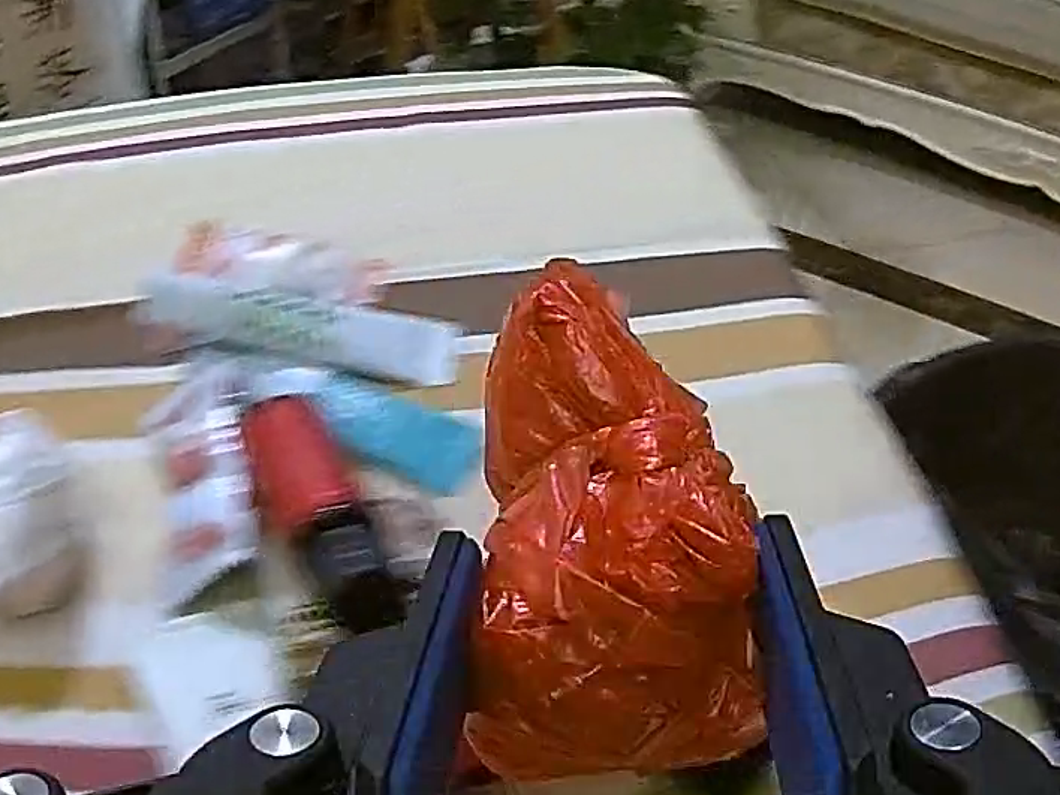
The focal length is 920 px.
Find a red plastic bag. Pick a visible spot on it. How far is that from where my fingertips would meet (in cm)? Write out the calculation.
Where the fingertips would meet: pixel (608, 569), depth ≈ 13.1 cm
Red plastic bag: pixel (619, 556), depth ≈ 10.9 cm
Forward = object depth − fingertip depth = 10.9 − 13.1 = -2.2 cm
Right of the fingertips ≈ 0.1 cm
Down from the fingertips ≈ -0.8 cm
Straight-line distance = √(forward² + right² + down²) = √((-2.2)² + 0.1² + (-0.8)²) = 2.3 cm
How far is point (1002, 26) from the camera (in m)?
1.361
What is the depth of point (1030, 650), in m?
0.340
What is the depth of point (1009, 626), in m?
0.347
